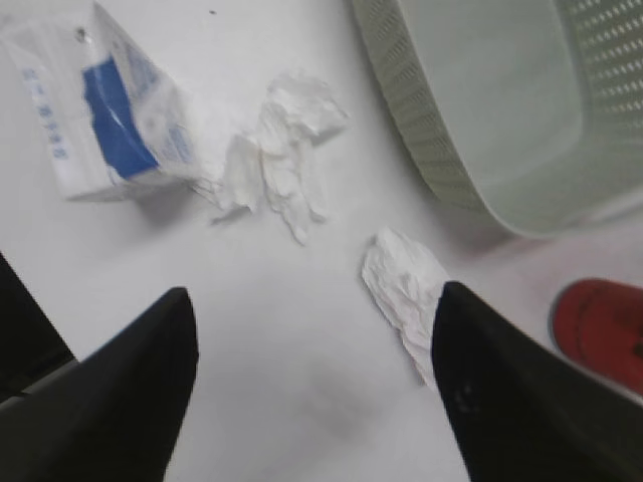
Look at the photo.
<question>Tell me how far into the scene the surface at column 254, row 101 sits, measured from the camera.</question>
<answer>28.4 centimeters</answer>
<question>Quick one: depth of the surface at column 331, row 301?</question>
<answer>29.2 centimeters</answer>
<question>Which one is closer up, the surface at column 493, row 455 or the surface at column 245, row 51?</question>
<answer>the surface at column 493, row 455</answer>
<question>Can you measure the surface at column 331, row 301 to the surface at column 27, row 43?</question>
<answer>19.4 centimeters</answer>
<question>What's the distance from my viewpoint to the surface at column 27, row 43?</question>
<answer>17.9 centimeters</answer>
<question>I'd like the distance from the camera to the surface at column 315, row 202.</question>
<answer>28.3 centimeters</answer>
<question>Tell me if the surface at column 22, row 103 is nearer to the camera than 36 centimeters. (yes/no)</question>
<answer>yes</answer>
